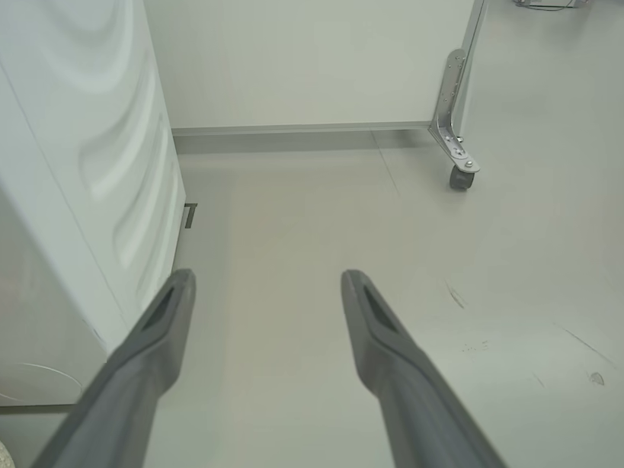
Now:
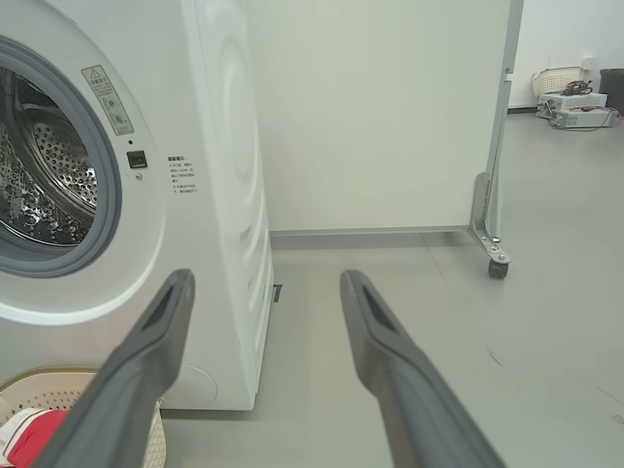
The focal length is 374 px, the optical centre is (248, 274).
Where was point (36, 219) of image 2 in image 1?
out of view
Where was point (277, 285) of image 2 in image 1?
[190, 204]
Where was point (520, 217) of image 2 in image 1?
[483, 112]
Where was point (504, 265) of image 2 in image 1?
[470, 174]
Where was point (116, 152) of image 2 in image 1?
out of view
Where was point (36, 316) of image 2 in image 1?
out of view
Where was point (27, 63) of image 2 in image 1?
out of view
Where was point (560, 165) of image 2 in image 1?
[525, 48]
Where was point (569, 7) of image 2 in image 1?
out of view
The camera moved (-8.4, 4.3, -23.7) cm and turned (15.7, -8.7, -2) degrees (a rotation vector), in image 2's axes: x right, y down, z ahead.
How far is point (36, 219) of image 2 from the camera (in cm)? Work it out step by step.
In image 1: out of view, so can't triangulate
Estimated depth ~ 65.7 cm
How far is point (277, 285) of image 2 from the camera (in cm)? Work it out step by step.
In image 1: (190, 204)
Lens distortion: small
With the camera's turn undone = (190, 204) rotated by (-15.7, 8.7, 2) degrees = (249, 307)
Parallax in x = 249 - 277 = -28 px
Pixels from centre = 249 - 248 = 1 px
Depth = (focal length * move right - pixels from centre * move ahead) / parallax = (374 * (-8.4) - 1 * (-23.7)) / (-28) = (-3141.6 - (-23.7)) / (-28) = -3117.9 / (-28) = 111.4 cm
